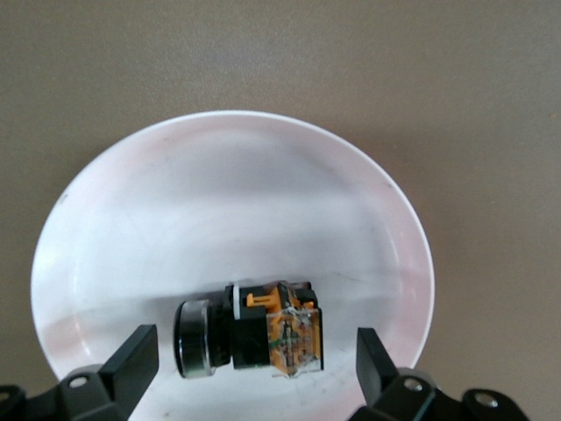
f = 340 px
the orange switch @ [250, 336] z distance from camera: 5.8 inches
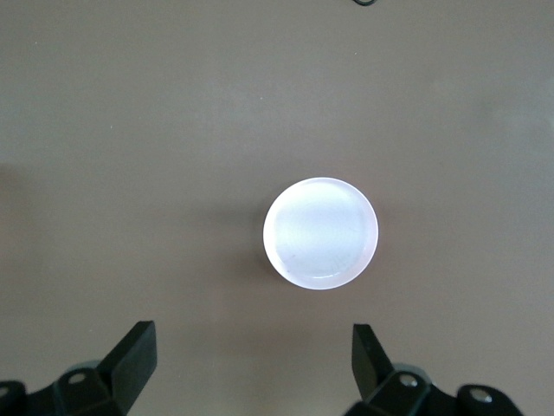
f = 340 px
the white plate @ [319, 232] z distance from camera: 21.7 inches
